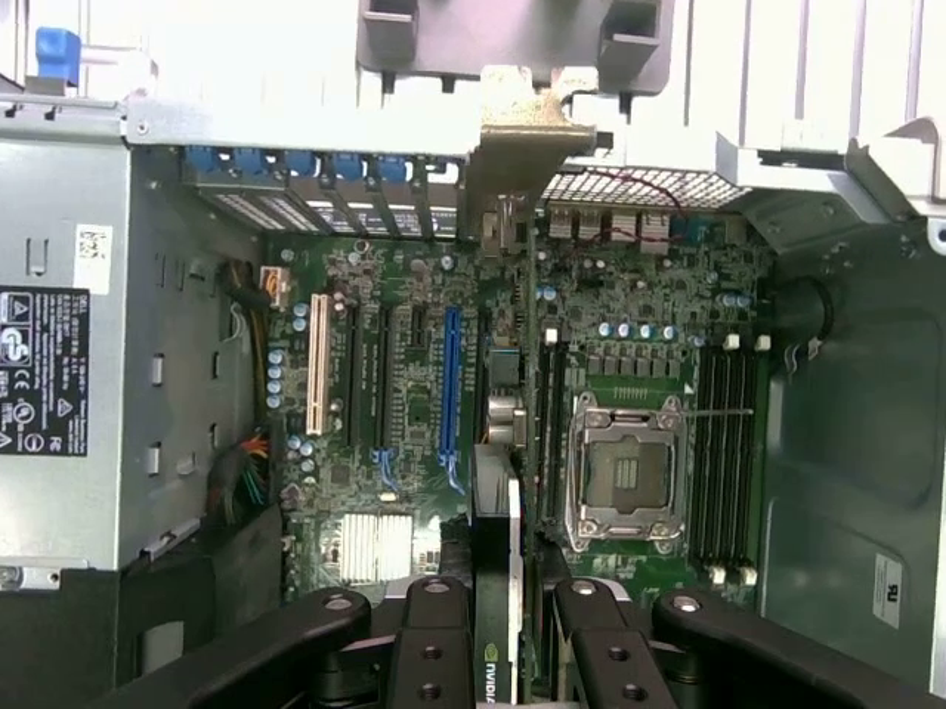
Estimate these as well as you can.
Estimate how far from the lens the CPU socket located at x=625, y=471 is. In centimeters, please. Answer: 37.2cm
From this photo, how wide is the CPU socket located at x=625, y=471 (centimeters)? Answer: 7.6cm
